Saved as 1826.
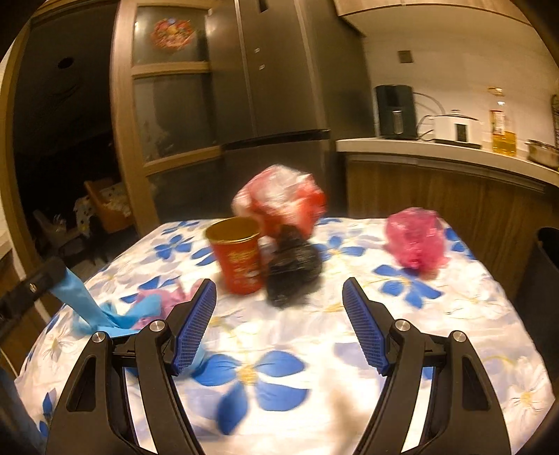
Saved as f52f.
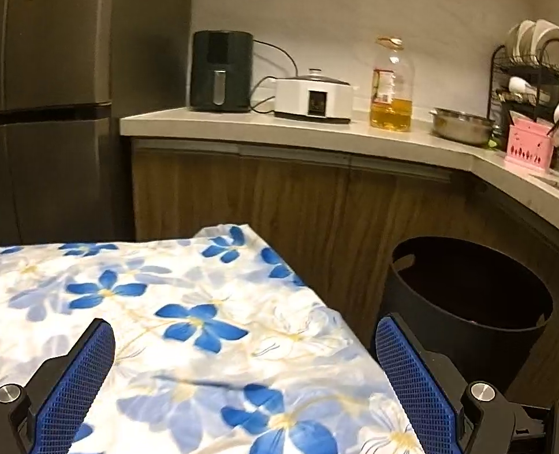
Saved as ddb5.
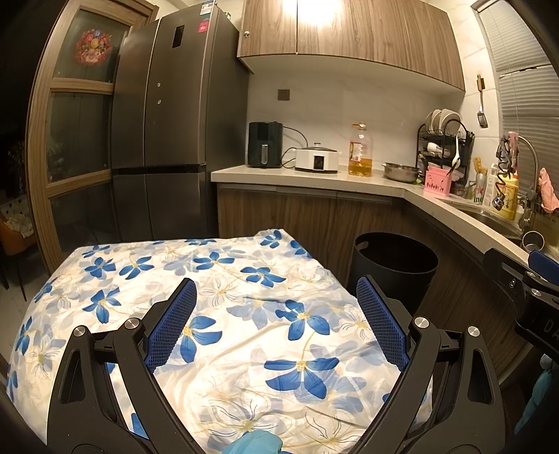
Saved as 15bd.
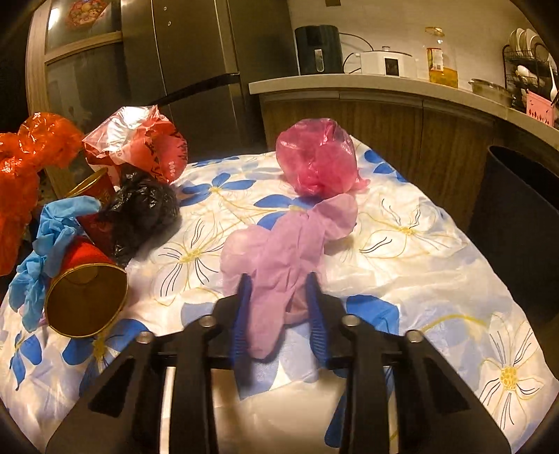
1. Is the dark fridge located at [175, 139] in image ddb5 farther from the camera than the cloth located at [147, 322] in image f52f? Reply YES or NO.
YES.
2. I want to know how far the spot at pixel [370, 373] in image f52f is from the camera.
31.0 cm.
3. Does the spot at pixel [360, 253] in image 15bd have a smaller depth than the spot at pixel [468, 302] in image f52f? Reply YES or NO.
YES.
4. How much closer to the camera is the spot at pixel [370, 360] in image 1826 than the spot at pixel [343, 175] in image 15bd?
13.8 cm.
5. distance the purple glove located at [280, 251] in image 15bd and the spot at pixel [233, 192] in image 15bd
15.0 cm.
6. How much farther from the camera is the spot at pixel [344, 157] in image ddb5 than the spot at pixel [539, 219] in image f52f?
88.0 cm.
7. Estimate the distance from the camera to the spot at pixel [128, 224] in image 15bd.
15.6 cm.
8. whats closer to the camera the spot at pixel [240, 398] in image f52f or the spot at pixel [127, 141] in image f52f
The spot at pixel [240, 398] in image f52f.
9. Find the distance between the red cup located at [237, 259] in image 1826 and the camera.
23.5 cm.
